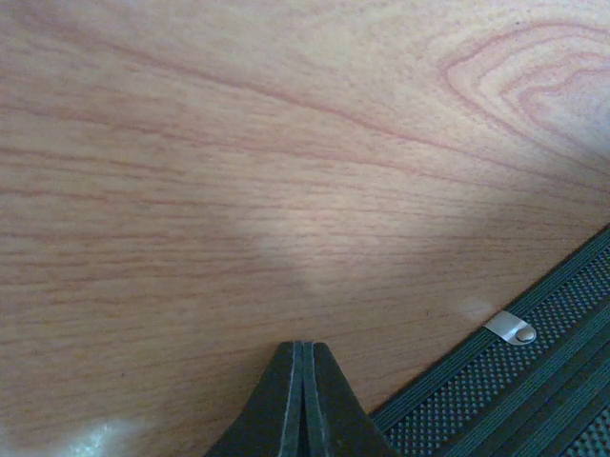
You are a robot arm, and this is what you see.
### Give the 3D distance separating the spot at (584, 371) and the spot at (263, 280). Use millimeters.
Looks like 108 mm.

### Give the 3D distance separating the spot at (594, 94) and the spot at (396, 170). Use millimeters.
Looks like 89 mm.

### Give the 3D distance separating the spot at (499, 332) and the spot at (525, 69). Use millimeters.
Looks like 87 mm.

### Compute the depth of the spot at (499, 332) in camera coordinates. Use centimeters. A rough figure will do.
It's 13 cm away.

